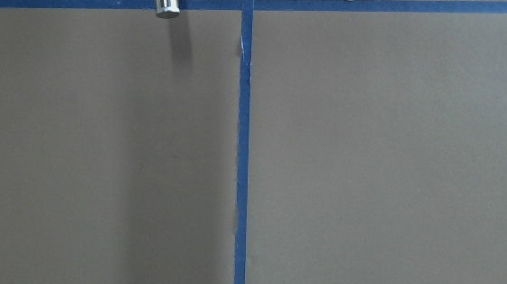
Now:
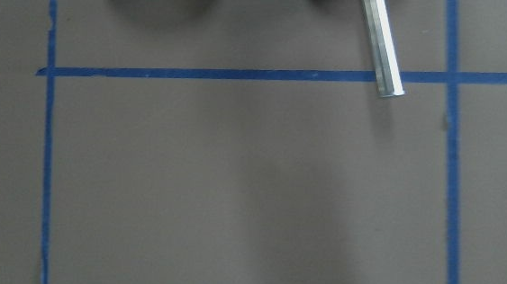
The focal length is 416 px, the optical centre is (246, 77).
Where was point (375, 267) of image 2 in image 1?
[172, 194]
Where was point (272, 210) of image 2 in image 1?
[73, 141]
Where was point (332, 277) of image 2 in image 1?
[131, 206]
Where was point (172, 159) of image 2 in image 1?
out of view
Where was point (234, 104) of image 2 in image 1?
[37, 33]
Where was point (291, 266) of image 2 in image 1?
[91, 197]
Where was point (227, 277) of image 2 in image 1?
[27, 211]
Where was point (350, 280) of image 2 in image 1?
[148, 208]
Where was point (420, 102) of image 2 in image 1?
[217, 29]
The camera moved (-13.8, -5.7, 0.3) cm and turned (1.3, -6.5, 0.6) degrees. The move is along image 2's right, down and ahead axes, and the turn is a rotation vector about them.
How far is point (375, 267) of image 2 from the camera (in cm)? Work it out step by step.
In image 1: (172, 194)
Lens distortion: small
Corrected for the turn = (172, 194) rotated by (-1.3, 6.5, -0.6) degrees = (221, 203)
Shift in x = 221 − 375 = -154 px
Pixels from centre = 221 − 246 = -25 px
Depth = (focal length × move right − pixels from centre × move ahead) / shift = (416 × (-13.8) − (-25) × 0.3) / (-154) = (-5740.8 − (-7.5)) / (-154) = -5733.3 / (-154) = 37.2 cm
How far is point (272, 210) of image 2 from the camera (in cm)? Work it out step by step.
In image 1: (73, 141)
Lens distortion: small
Corrected for the turn = (73, 141) rotated by (-1.3, 6.5, -0.6) degrees = (126, 150)
Shift in x = 126 − 272 = -146 px
Pixels from centre = 126 − 246 = -120 px
Depth = (focal length × move right − pixels from centre × move ahead) / shift = (416 × (-13.8) − (-120) × 0.3) / (-146) = (-5740.8 − (-36)) / (-146) = -5704.8 / (-146) = 39.1 cm
